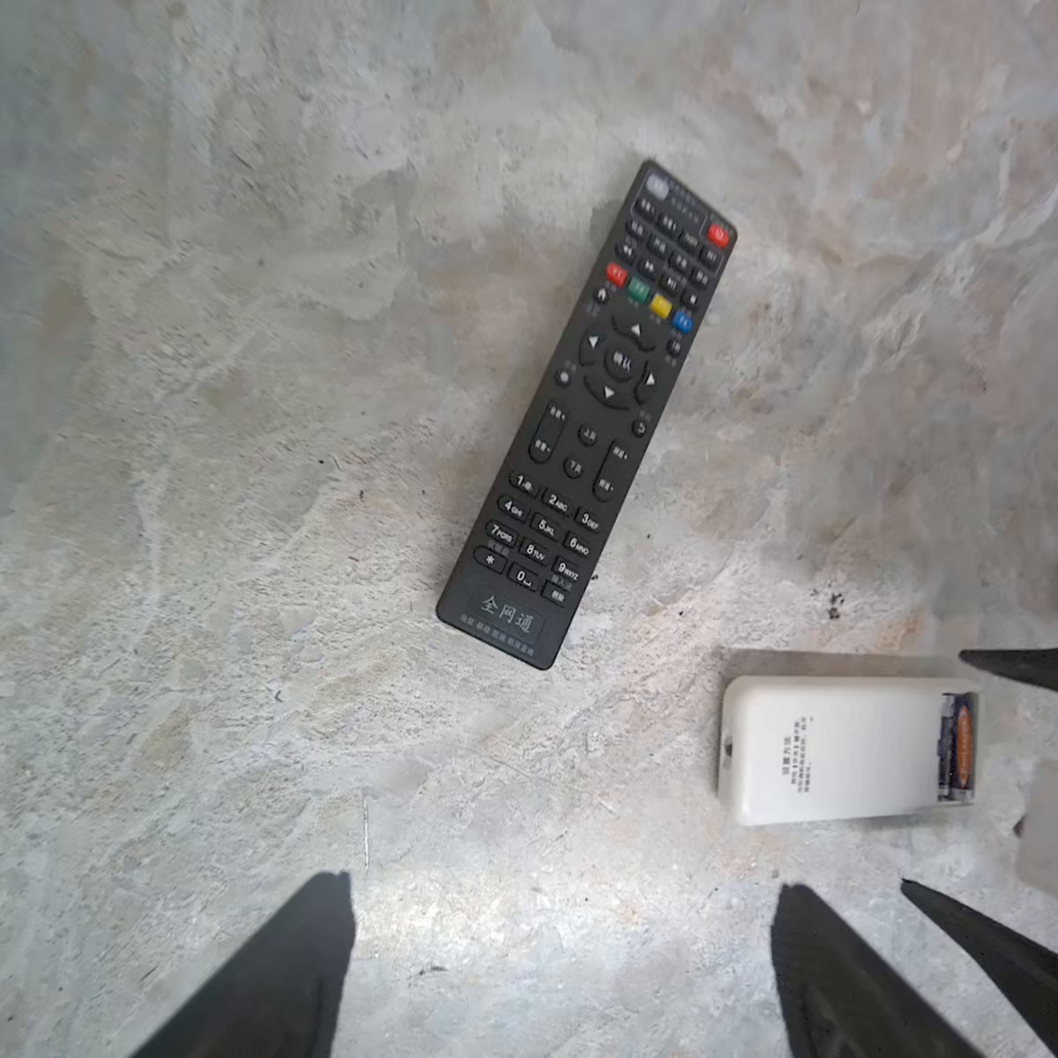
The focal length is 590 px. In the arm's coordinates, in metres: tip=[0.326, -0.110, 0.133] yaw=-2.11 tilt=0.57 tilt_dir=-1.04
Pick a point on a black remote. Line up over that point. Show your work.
Black remote: at (589, 413)
Where the gripper would land: (453, 724)
Error right in the picture ~ 0.044 m
Error up in the picture ~ 0.103 m
Picture right, in the arm's axes = (cos(yaw), sin(yaw)) = (cos(-2.11), sin(-2.11)) = (-0.513, -0.858)
Picture up, in the arm's axes = (-sin(yaw), cos(yaw)) = (0.858, -0.513)
Move = error right * picture right + error up * picture up = 0.044 * (-0.513, -0.858) + 0.103 * (0.858, -0.513) = (0.066, -0.091) m
Target = tip + move = (0.326, -0.110) + (0.066, -0.091) = (0.392, -0.201) m
Length of the move = sqrt(0.066**2 + (-0.091)**2) = 0.112 m
Lined up before moving (within 0.02 m)? 0.112 >= 0.02, so no
